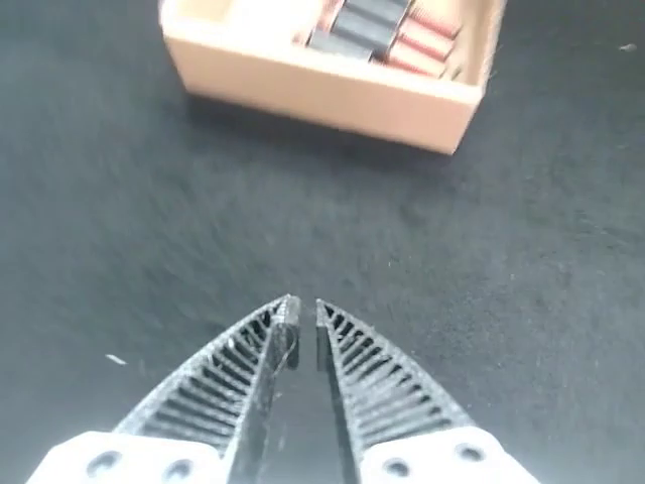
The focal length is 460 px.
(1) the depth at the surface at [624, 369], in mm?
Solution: Roughly 208 millimetres.
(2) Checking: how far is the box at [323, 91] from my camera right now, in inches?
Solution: 9.3 inches or so.
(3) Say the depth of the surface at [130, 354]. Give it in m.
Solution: Roughly 0.213 metres.
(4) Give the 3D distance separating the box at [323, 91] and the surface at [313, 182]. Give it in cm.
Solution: Close to 4.8 centimetres.
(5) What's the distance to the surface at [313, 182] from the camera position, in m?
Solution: About 0.254 metres.
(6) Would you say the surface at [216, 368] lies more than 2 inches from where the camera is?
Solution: Yep.
